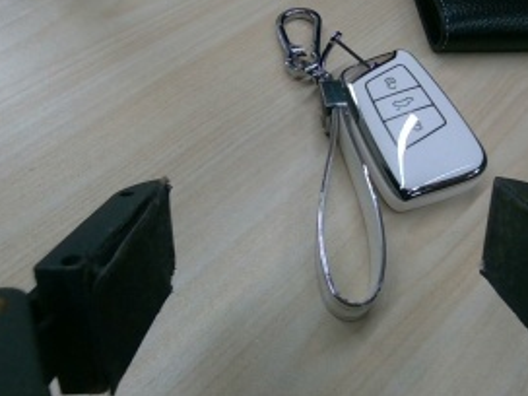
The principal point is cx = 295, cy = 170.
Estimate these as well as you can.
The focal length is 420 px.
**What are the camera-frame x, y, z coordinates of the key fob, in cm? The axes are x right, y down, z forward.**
(4.4, -1.2, 15.2)

